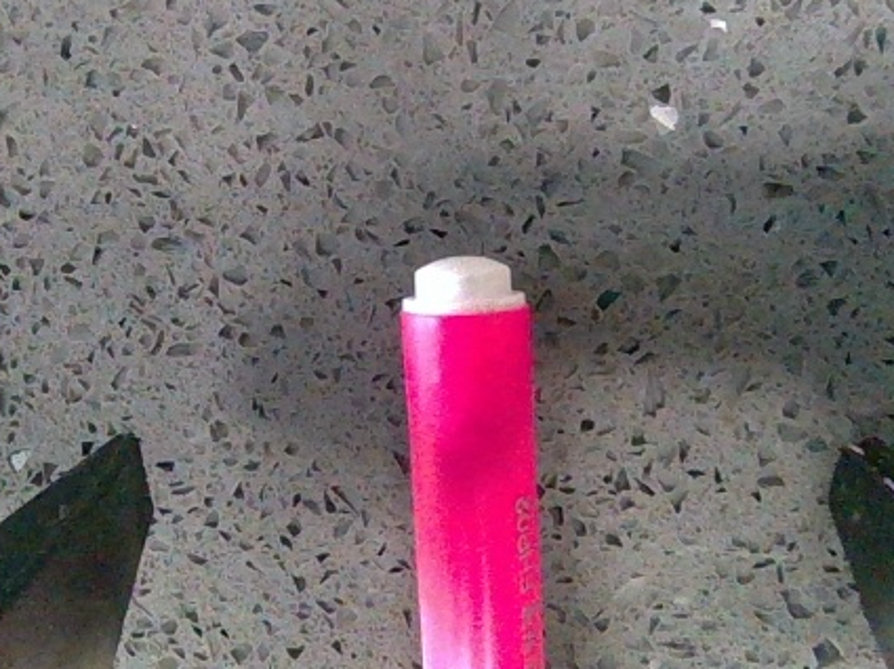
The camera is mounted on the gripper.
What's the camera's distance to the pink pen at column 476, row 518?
3.9 in
